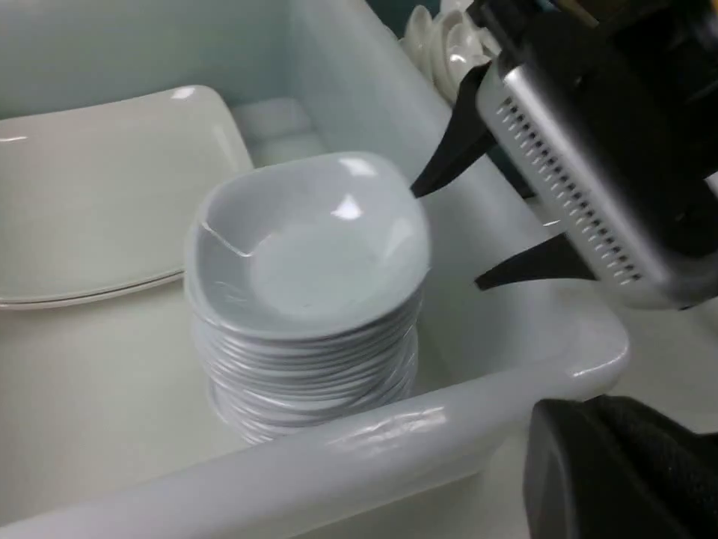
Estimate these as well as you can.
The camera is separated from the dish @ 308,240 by 15.4 inches.
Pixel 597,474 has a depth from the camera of 3.7 inches.
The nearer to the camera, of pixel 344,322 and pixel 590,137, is pixel 590,137.
